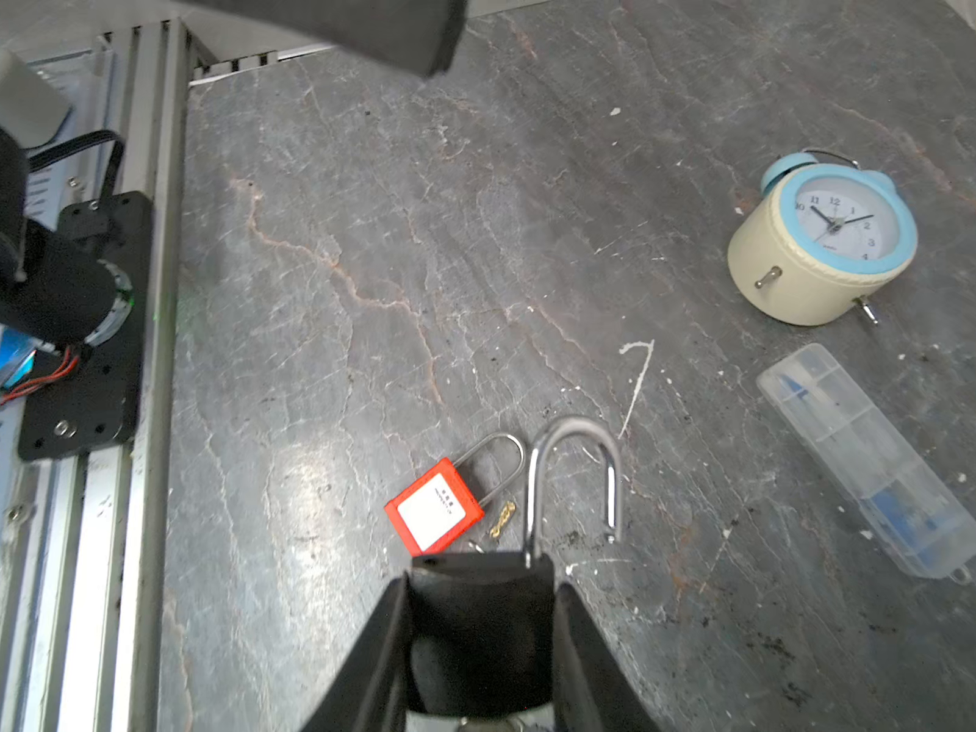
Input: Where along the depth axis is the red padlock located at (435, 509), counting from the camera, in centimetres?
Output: It's 23.4 cm away.
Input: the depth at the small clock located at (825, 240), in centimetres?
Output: Somewhere near 24.1 cm.
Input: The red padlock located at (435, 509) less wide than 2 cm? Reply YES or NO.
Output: NO.
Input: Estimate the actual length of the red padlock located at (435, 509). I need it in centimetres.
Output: That's around 8.9 cm.
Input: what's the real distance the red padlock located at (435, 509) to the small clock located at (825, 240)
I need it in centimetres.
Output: I'd say 27.1 cm.
